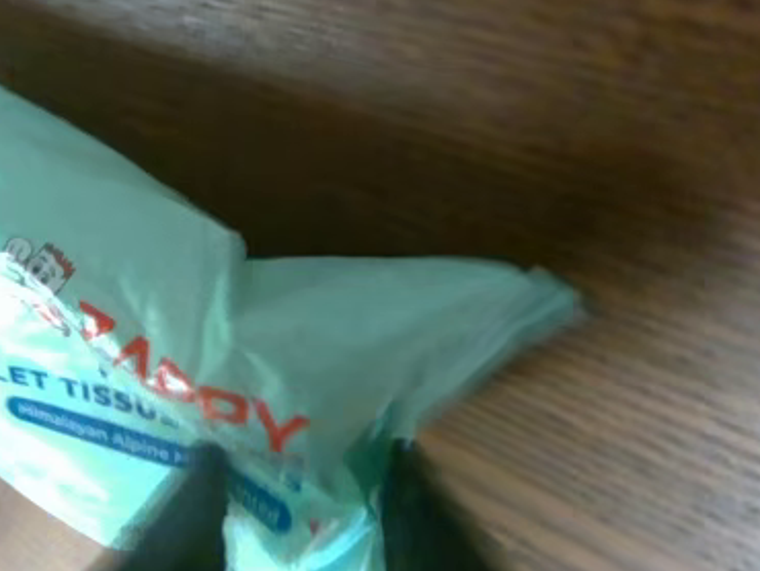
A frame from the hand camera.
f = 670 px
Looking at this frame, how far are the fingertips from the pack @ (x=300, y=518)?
0.010 m
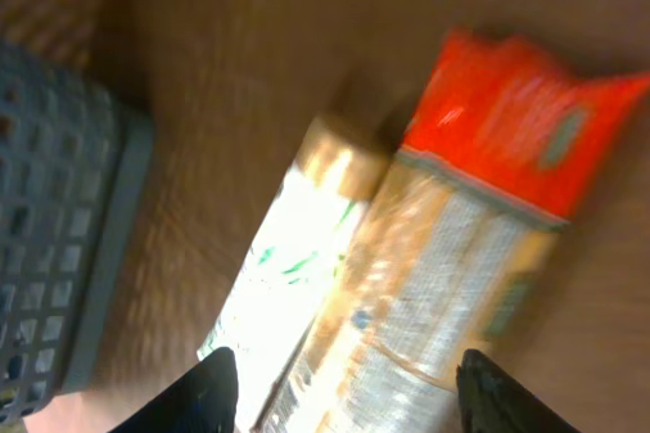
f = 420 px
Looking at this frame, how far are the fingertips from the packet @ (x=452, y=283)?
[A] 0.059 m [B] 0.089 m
[B] 0.089 m
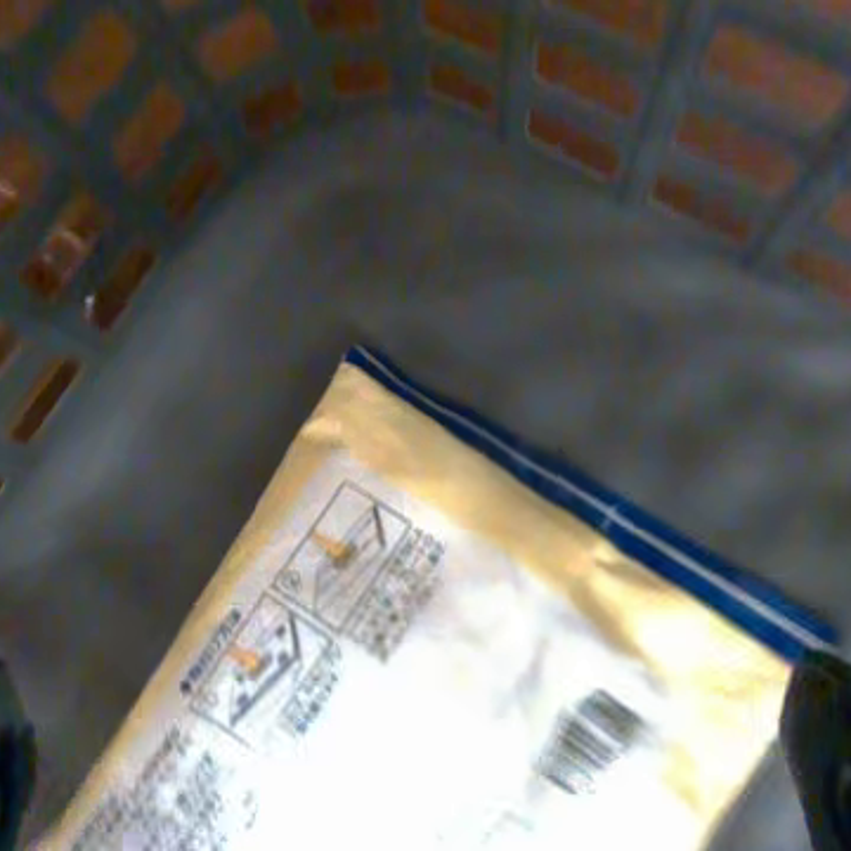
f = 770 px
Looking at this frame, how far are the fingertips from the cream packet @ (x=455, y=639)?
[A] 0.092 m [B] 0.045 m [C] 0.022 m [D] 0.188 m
[A] 0.092 m
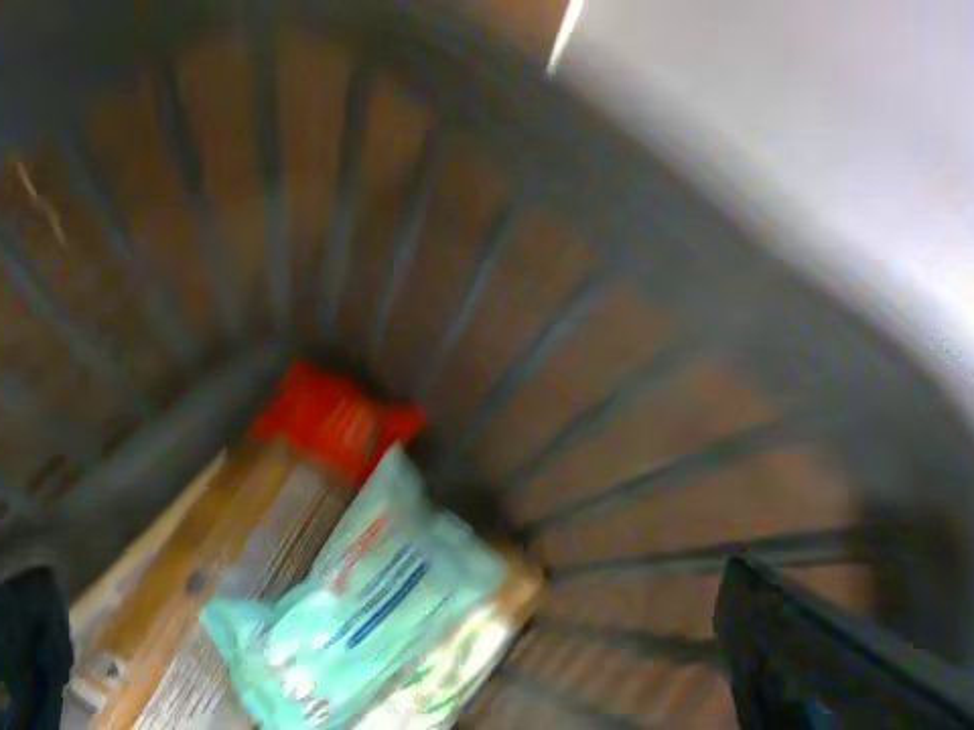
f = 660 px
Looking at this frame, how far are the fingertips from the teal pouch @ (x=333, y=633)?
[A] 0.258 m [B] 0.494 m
[A] 0.258 m
